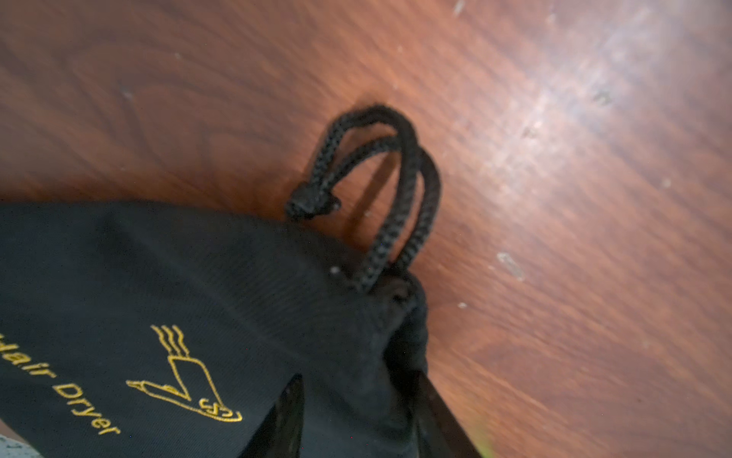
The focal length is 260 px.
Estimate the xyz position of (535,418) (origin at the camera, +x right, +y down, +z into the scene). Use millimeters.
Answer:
(68, 67, 100)

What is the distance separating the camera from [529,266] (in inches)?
2.70

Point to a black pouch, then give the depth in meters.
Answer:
(177, 286), 0.083 meters

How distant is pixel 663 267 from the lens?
6.3 cm

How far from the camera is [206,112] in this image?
6.1 centimetres

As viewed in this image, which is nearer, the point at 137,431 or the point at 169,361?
the point at 169,361

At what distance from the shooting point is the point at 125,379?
119mm

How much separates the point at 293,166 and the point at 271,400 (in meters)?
0.095

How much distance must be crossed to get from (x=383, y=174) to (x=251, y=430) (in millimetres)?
136

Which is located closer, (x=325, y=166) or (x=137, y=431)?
(x=325, y=166)

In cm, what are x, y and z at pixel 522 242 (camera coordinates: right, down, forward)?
(4.2, 0.1, 6.6)

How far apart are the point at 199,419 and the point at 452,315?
0.449 ft

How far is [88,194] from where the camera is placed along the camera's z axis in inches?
3.12

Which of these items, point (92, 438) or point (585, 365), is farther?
point (92, 438)

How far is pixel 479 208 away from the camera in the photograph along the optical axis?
63mm

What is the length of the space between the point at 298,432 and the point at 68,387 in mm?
129

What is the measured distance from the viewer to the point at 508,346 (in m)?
0.084

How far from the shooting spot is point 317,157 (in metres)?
0.062
